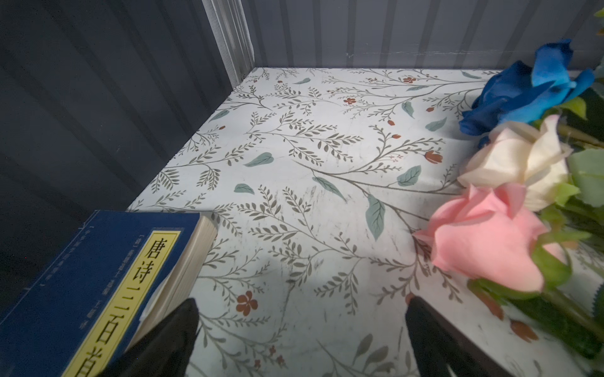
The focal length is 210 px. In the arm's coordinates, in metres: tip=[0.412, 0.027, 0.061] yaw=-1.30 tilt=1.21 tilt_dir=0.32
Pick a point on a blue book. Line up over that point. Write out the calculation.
Blue book: pixel (98, 277)
Going straight down, the gripper lands at: (310, 333)
Offset right in the picture ≈ -0.152 m
Offset up in the picture ≈ 0.035 m
Picture right, in the arm's axes = (cos(yaw), sin(yaw)) = (cos(-1.30), sin(-1.30)) = (0.267, -0.964)
Picture up, in the arm's axes = (-sin(yaw), cos(yaw)) = (0.964, 0.267)
Move = offset right × picture right + offset up × picture up = -0.152 × (0.267, -0.964) + 0.035 × (0.964, 0.267) = (-0.007, 0.156) m
Goal = tip + move = (0.412, 0.027) + (-0.007, 0.156) = (0.405, 0.183) m
Length of the move = √((-0.007)² + 0.156²) = 0.156 m
Lined up already (within 0.02 m)? 0.156 ≥ 0.02, so no
